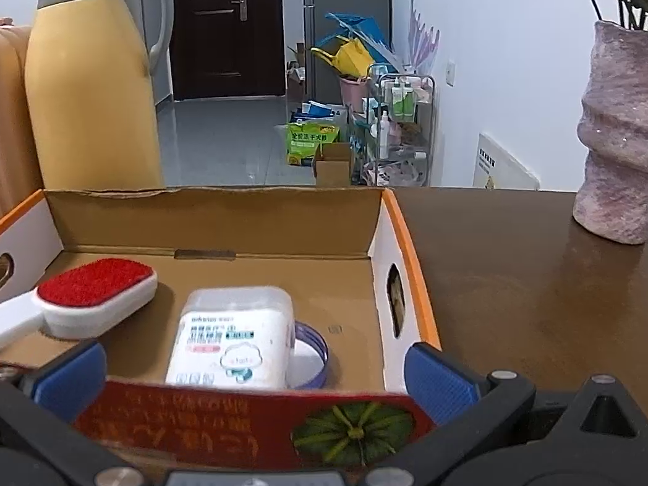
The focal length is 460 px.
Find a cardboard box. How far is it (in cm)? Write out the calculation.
Location: (332, 160)
Edges: (313, 164), (352, 164)
Size in pixels = 352 - 313 = 39 px
Real size ≈ 18.0 cm
Distance = focal length · real size / size in pixels = 460 · 18.0 / 39 = 212.3 cm
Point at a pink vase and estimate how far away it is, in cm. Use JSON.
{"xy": [631, 123], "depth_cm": 34.1}
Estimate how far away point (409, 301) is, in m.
0.26
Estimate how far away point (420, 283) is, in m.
0.25
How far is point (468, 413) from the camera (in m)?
0.08
